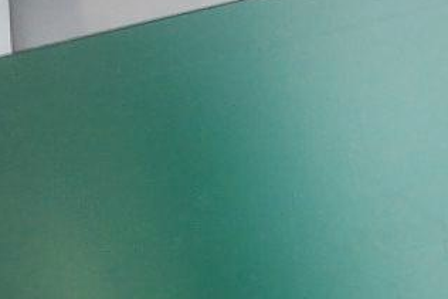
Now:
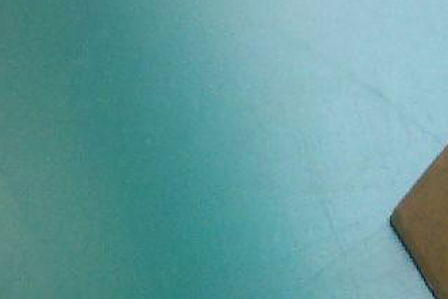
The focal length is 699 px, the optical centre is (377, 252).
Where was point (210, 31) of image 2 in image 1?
[313, 182]
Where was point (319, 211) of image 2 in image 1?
out of view
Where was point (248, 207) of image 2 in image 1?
out of view
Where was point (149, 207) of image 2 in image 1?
out of view
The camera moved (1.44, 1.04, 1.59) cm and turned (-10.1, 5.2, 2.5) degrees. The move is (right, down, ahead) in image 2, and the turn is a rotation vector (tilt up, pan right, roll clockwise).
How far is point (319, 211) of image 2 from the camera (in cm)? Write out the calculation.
Same point in image 1: out of view, so can't triangulate
Depth ≈ 40.8 cm
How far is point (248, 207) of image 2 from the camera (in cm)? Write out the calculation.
Same point in image 1: out of view, so can't triangulate
Depth ≈ 40.9 cm
